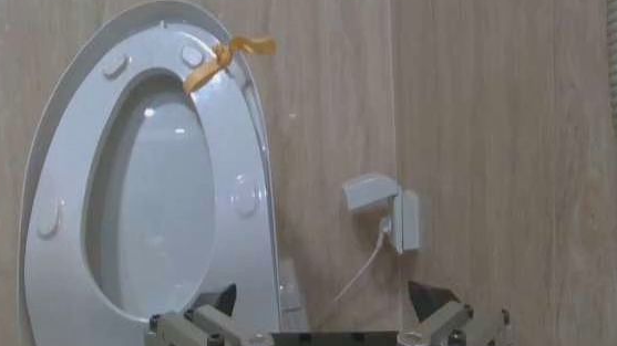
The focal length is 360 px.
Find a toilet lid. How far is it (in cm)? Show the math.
Pixel: (147, 179)
Endpoints: (24, 191), (268, 173)
Span in the image = √((268 − 24)² + (191 − 173)²) = 245 px
True span ≈ 38.0 cm
Distance = focal length × true span / span in the image = 360 × 38.0 / 245 = 55.8 cm
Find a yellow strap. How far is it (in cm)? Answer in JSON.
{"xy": [260, 45], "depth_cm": 57.9}
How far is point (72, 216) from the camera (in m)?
0.525
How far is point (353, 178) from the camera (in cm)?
83.5
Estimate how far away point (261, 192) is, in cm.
52.7
